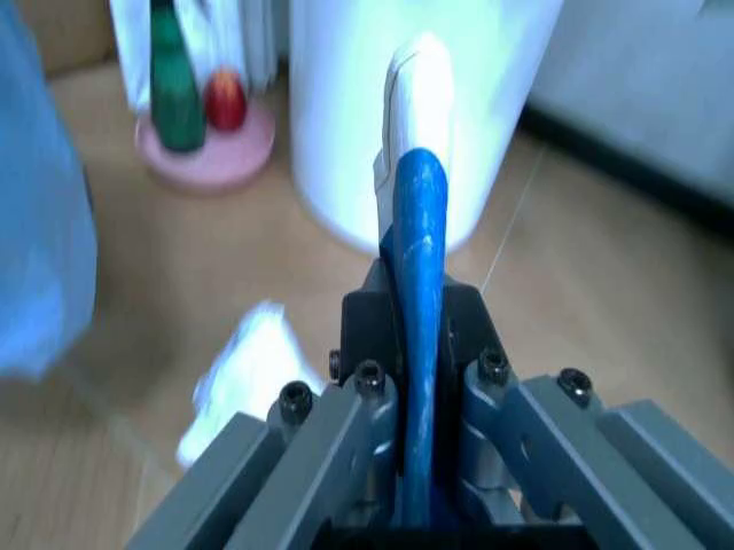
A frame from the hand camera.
lens-to-spot at (x=159, y=179) distance ... 0.58 m
the spot at (x=23, y=496) z-depth ... 0.33 m
the spot at (x=696, y=56) depth (from camera) ... 0.67 m
